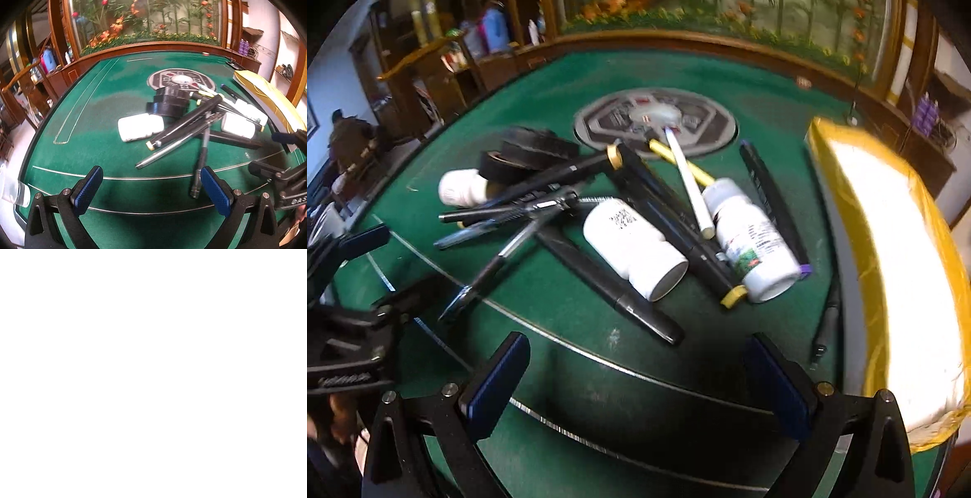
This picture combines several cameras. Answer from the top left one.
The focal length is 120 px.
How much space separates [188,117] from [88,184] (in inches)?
5.62

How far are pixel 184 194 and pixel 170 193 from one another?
1.7 cm

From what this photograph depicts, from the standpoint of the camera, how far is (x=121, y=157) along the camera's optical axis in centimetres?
16.0

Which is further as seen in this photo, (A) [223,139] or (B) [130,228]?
(A) [223,139]

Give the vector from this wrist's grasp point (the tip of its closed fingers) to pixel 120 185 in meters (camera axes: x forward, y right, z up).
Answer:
(0.003, -0.038, -0.032)

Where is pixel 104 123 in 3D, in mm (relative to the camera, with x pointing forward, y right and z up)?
(208, -87, 16)

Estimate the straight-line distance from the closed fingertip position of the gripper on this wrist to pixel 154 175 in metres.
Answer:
0.022

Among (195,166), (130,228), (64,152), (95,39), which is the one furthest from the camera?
(95,39)

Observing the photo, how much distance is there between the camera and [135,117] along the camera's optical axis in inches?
6.32

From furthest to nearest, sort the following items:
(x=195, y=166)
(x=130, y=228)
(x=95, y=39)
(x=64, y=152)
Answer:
1. (x=95, y=39)
2. (x=64, y=152)
3. (x=195, y=166)
4. (x=130, y=228)

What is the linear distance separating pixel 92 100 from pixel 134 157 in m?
0.204

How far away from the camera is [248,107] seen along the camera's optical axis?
176 mm

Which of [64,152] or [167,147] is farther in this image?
[64,152]

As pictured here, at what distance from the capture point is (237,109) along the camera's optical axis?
179 mm

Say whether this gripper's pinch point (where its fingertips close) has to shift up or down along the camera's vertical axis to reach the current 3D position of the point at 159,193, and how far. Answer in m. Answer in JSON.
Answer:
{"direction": "down", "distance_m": 0.038}

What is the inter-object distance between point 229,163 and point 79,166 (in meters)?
0.224

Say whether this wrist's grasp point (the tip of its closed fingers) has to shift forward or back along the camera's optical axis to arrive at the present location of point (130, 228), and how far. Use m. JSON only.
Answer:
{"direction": "back", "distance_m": 0.034}

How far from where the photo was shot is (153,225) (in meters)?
0.099

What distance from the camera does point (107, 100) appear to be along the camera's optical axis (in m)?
0.258

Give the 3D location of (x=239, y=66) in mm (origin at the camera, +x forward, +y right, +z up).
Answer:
(387, 424, 317)

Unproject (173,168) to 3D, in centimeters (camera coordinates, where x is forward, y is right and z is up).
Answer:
(14.3, 2.8, -4.7)

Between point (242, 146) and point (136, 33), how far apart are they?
1382 mm

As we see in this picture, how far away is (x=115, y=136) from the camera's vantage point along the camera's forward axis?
185 millimetres

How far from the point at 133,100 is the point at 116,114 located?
5.1 centimetres

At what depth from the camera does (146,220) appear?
10.3 centimetres

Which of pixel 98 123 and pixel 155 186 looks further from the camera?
pixel 98 123

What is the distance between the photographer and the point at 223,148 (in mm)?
154
